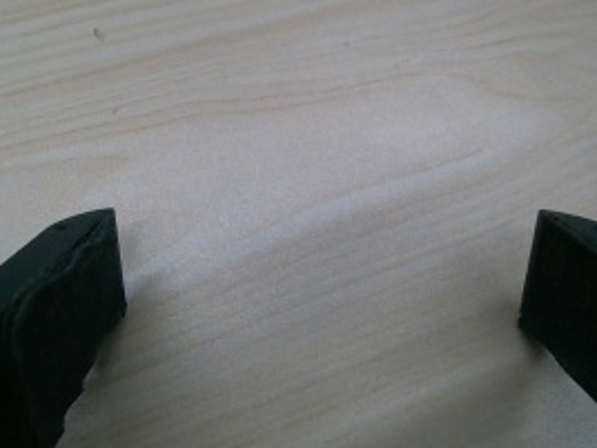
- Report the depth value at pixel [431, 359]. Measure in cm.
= 9.9
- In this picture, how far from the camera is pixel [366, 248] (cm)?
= 10.9
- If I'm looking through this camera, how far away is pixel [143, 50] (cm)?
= 13.3
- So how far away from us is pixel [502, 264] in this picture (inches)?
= 4.3
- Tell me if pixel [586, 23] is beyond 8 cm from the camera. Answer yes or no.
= Yes.
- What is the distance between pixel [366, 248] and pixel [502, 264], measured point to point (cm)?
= 3.0
